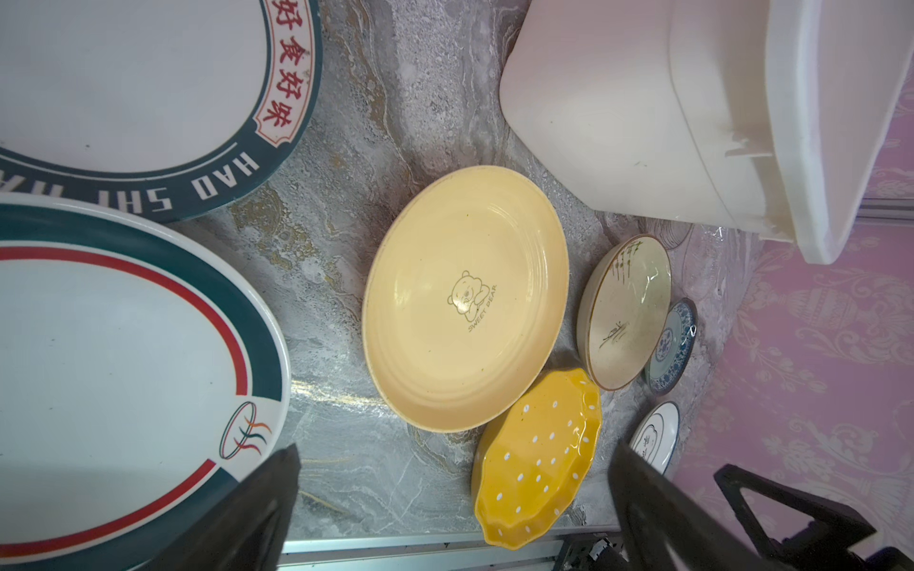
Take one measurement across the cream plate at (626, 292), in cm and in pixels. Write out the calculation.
Actual span ≈ 17.6 cm
Edges: (602, 387), (643, 235)
Span in pixels = √((643 - 602)² + (387 - 235)²) = 157 px
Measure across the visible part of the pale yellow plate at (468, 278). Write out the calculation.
Actual span ≈ 19.6 cm
Edges: (422, 427), (508, 169)
Span in pixels = √((508 - 422)² + (427 - 169)²) = 272 px
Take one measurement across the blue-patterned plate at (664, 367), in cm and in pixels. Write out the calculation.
Actual span ≈ 15.0 cm
Edges: (654, 392), (693, 302)
Span in pixels = √((693 - 654)² + (392 - 302)²) = 98 px
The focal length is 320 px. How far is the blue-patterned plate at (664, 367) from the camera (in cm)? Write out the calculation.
Depth = focal length · actual span / span in pixels = 320 · 15.0 / 98 = 49.0 cm
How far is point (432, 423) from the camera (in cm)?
25.4
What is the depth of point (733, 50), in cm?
12.9
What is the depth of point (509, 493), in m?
0.35
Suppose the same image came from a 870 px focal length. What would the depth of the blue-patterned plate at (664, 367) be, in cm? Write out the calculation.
Depth = focal length · actual span / span in pixels = 870 · 15.0 / 98 = 133.2 cm
